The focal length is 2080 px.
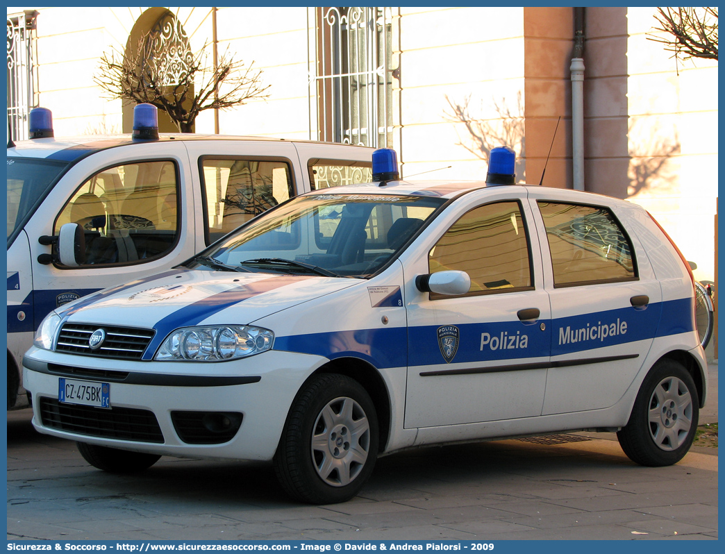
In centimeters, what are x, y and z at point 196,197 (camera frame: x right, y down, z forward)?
(-114, -55, 1432)

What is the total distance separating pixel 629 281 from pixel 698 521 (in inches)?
118

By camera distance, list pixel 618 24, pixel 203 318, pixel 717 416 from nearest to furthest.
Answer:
1. pixel 203 318
2. pixel 717 416
3. pixel 618 24

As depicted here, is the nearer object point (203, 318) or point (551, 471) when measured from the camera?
point (203, 318)

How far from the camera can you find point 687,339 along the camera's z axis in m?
13.1

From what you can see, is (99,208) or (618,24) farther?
(618,24)

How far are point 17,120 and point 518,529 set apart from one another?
34.2 m

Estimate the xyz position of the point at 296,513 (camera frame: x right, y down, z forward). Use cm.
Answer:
(-31, 109, 961)

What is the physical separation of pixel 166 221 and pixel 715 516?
17.0 ft

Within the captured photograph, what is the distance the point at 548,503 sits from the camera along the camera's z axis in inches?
412

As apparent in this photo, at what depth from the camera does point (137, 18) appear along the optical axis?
37556 millimetres

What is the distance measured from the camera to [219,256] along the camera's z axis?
12.0 metres

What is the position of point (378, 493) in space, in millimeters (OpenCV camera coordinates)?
(81, 1120, 10728)

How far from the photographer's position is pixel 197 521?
930 centimetres

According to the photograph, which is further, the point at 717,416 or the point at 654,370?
the point at 717,416

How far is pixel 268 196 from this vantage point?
15496mm

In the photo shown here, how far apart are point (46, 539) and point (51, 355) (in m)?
1.93

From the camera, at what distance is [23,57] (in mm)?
41891

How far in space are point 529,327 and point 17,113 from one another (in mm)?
32137

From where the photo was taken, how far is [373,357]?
10155 mm

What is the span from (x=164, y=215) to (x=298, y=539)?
5.75 metres

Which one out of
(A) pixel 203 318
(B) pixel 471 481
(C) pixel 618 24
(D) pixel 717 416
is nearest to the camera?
(A) pixel 203 318

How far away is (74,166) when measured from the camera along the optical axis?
44.0 ft
